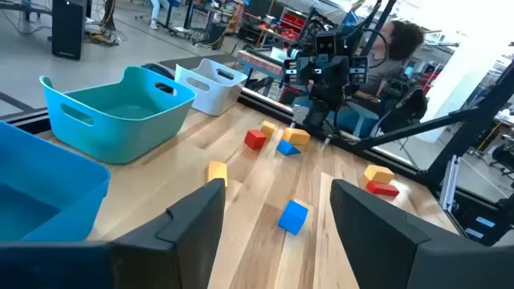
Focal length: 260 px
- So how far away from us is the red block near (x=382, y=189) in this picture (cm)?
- approximately 57 centimeters
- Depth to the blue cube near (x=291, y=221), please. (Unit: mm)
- approximately 356 millimeters
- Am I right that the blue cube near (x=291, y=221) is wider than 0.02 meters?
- yes
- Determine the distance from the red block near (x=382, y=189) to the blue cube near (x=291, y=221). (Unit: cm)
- approximately 32 centimeters
